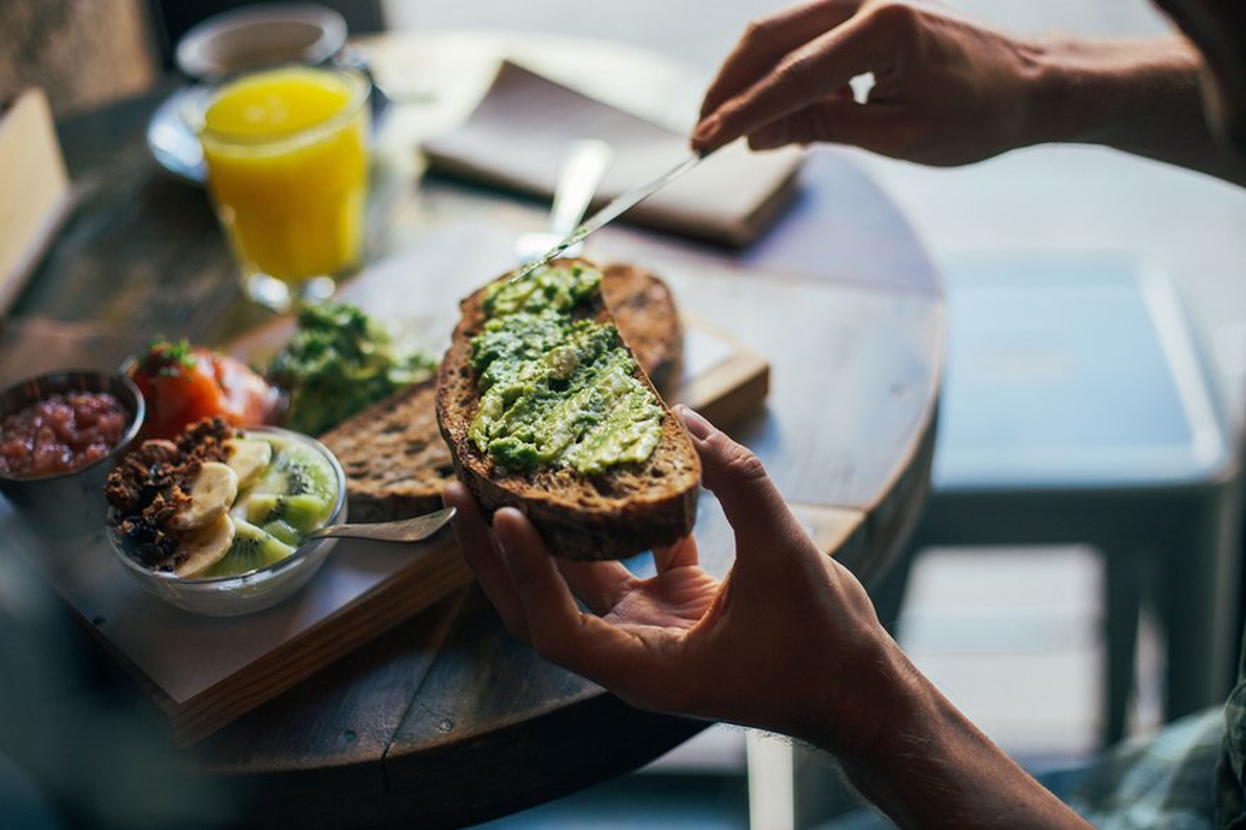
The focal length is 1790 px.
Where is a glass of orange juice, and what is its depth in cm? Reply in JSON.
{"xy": [290, 177], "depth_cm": 83.7}
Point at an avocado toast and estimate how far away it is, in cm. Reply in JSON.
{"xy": [565, 419], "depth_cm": 64.0}
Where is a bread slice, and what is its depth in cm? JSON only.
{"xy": [413, 437], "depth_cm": 72.8}
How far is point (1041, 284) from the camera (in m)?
1.047
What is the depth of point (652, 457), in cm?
62.4
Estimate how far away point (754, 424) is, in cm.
75.5
